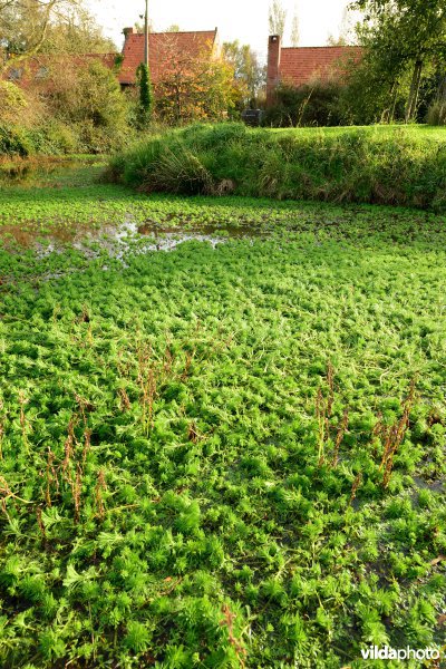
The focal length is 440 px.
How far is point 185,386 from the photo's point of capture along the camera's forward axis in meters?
4.12

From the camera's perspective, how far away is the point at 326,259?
7.63 metres

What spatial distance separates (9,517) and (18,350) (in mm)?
2108

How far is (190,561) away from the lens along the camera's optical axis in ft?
8.68

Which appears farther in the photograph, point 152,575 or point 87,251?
point 87,251

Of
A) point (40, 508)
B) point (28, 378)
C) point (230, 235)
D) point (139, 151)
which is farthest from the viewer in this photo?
point (139, 151)

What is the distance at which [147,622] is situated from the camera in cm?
230

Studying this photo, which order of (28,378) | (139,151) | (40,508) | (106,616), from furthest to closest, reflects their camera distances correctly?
1. (139,151)
2. (28,378)
3. (40,508)
4. (106,616)

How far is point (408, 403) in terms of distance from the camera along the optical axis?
3.66 metres

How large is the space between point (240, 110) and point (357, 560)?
32475mm

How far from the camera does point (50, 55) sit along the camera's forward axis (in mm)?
21938

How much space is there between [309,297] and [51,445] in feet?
12.9

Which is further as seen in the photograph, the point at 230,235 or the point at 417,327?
the point at 230,235

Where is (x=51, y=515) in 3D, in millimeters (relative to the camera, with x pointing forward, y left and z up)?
(2861, 1108, -1173)

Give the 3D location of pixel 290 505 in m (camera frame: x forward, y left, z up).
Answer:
(3.00, -0.46, -1.16)

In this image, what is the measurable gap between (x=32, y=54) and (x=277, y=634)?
25740 millimetres

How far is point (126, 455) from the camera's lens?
3387mm

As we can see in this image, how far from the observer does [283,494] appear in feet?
10.0

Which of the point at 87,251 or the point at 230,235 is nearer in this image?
the point at 87,251

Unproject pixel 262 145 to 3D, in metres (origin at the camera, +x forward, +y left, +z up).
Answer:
(13.53, -1.21, 5.79)

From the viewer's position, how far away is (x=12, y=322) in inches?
204

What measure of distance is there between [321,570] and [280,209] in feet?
34.0

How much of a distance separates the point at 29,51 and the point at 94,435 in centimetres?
2368
